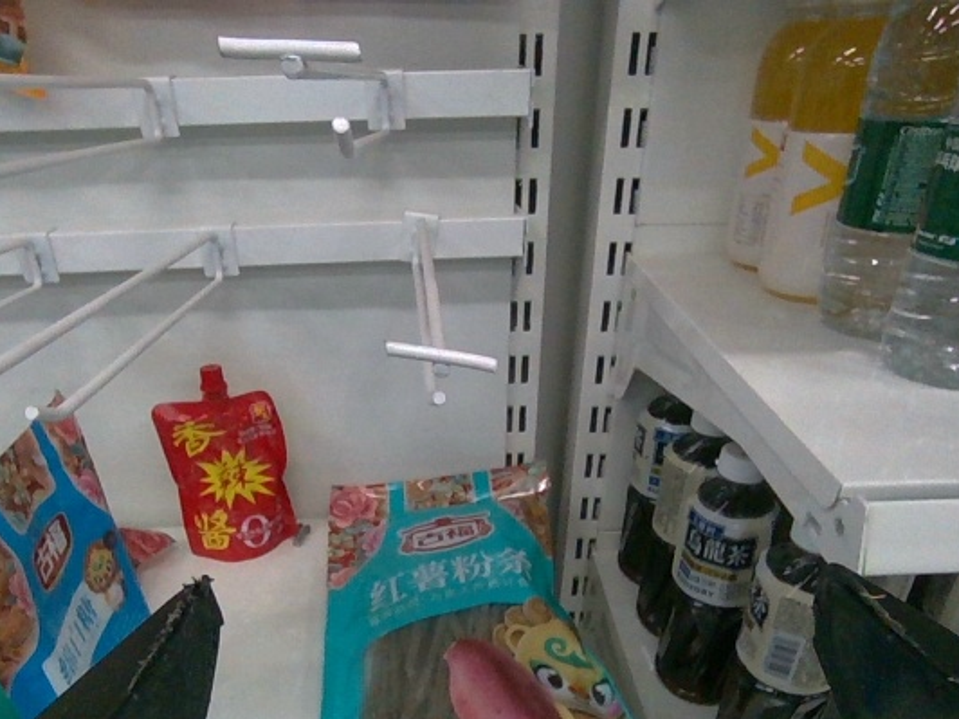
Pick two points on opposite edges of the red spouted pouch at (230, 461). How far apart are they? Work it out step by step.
Real size ≈ 9.4 cm
Endpoints: (173, 478), (286, 445)
Apparent size = sqrt((286 - 173)^2 + (478 - 445)^2) = 118 px
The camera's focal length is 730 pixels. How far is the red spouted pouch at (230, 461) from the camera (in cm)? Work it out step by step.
Distance from the camera = focal length * real size / apparent size = 730 * 9.4 / 118 = 58.2 cm
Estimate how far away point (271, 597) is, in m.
0.590
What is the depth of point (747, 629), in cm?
45.5
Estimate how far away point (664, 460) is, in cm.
56.8
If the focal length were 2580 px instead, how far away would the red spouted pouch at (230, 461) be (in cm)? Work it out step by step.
Distance from the camera = focal length * real size / apparent size = 2580 * 9.4 / 118 = 205.5 cm
